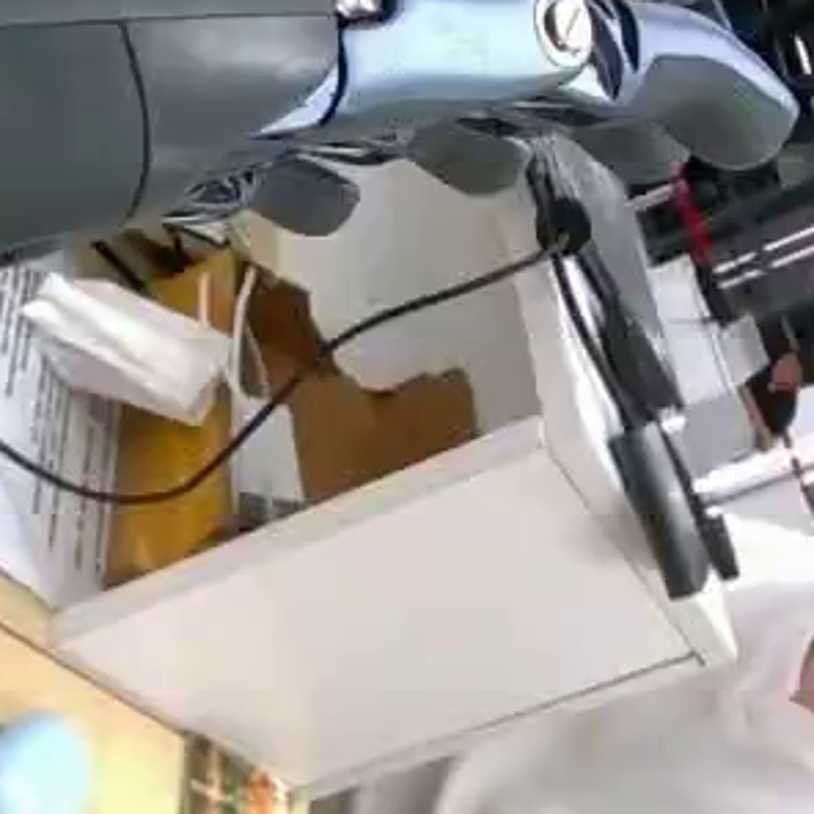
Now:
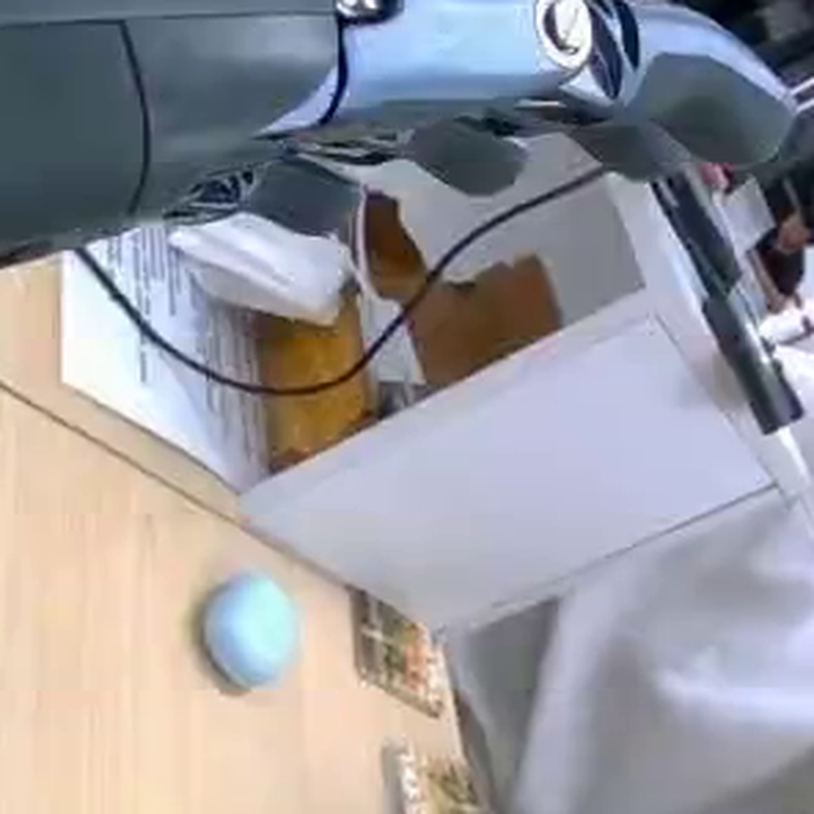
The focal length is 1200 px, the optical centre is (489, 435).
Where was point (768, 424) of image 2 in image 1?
[680, 592]
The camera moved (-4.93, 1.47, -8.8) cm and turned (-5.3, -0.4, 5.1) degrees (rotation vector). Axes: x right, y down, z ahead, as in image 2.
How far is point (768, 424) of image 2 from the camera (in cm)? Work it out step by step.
Same point in image 1: (680, 592)
Lens distortion: small
With the camera's turn undone = (680, 592) rotated by (5.3, 0.4, -5.1) degrees = (695, 463)
Parallax in x = 695 − 768 = -73 px
Pixels from centre = 695 − 489 = 206 px
Depth = (focal length × move right − pixels from centre × move ahead) ÷ parallax = (1200 × (-4.93) − 206 × (-8.8)) ÷ (-73) = (-5916 − (-1812.8)) ÷ (-73) = -4103.2 ÷ (-73) = 56.2 cm
